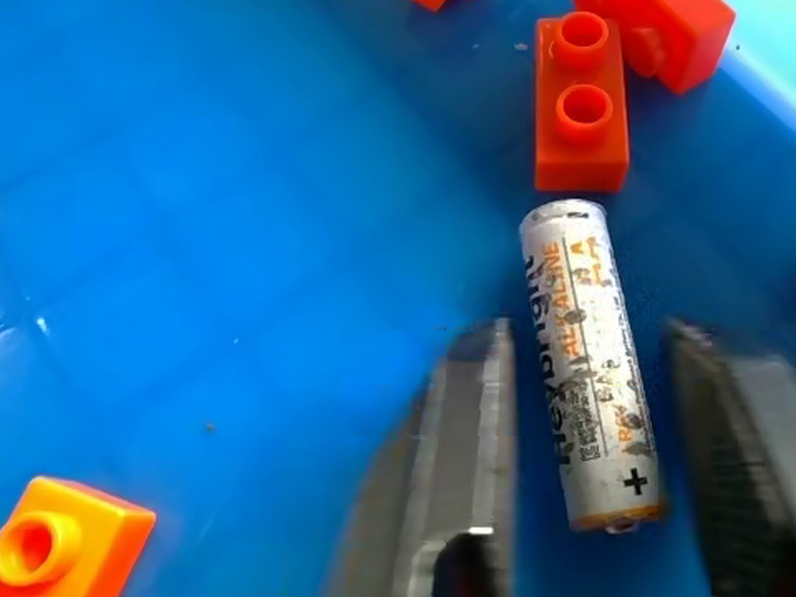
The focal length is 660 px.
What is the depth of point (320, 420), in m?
0.104
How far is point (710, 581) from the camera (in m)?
0.075
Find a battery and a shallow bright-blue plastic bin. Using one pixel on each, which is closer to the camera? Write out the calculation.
Battery: at (596, 402), depth ≈ 9.3 cm
Shallow bright-blue plastic bin: at (251, 169), depth ≈ 12.3 cm
Compare the depths: 9.3 < 12.3
Closer: battery
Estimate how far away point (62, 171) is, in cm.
12.3
